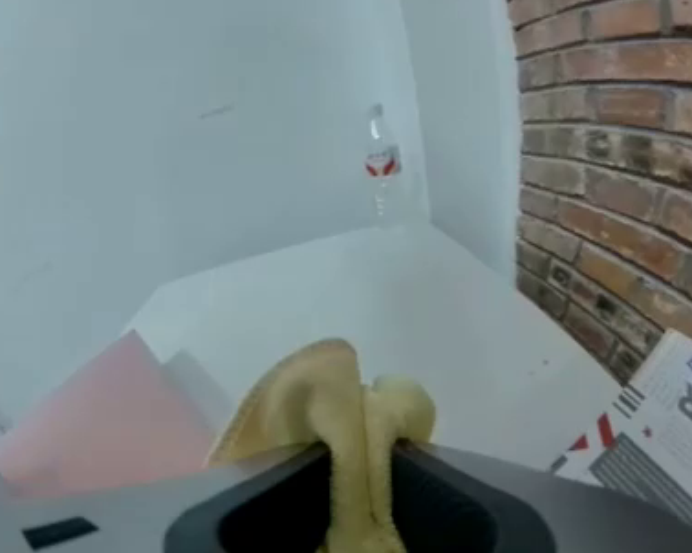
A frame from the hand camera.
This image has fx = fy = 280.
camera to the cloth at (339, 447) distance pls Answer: 8.9 cm
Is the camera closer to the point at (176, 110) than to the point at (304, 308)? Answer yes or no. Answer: No
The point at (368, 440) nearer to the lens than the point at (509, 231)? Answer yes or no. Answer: Yes
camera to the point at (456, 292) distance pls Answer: 30.9 cm
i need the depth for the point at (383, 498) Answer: 8.3 cm
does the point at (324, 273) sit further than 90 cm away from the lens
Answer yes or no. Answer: No
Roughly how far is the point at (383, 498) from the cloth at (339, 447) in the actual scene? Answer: 2.7 cm
